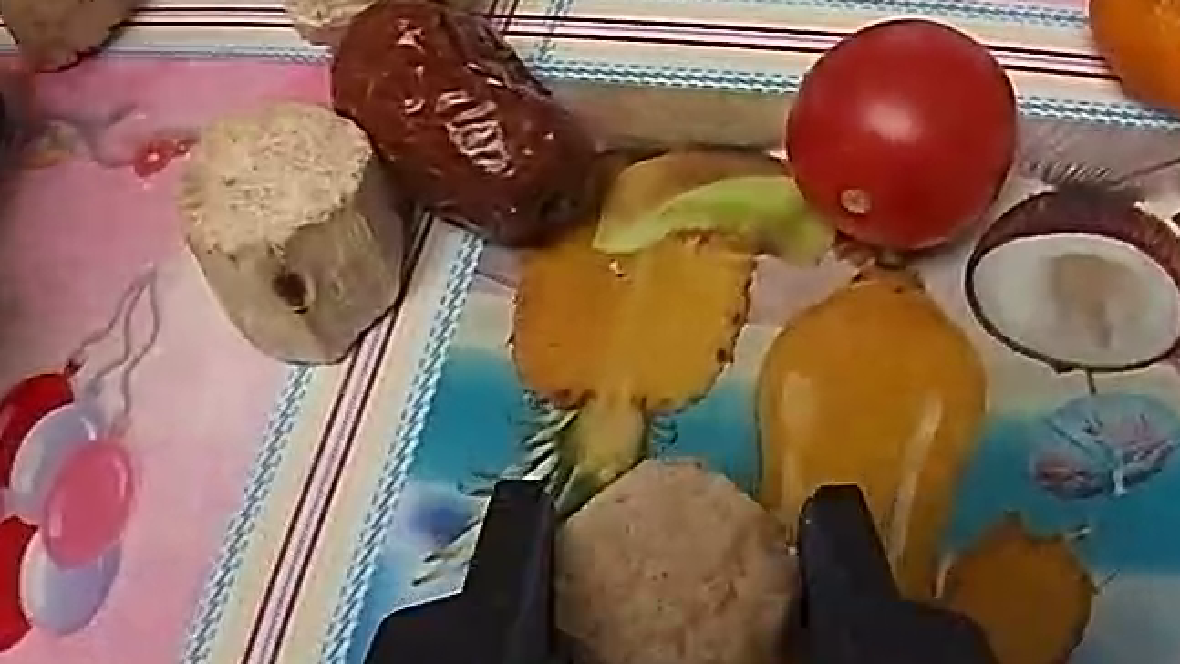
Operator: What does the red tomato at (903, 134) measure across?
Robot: My estimate is 3.1 cm.
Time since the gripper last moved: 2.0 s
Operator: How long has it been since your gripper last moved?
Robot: It has been 2.0 s since my gripper last moved.
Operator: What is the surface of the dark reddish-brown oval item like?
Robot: It is wrinkled and glossy.
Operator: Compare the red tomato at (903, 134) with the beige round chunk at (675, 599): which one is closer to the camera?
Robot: The beige round chunk is closer.
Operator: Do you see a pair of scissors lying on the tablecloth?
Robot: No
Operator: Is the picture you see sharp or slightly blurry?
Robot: Blurry
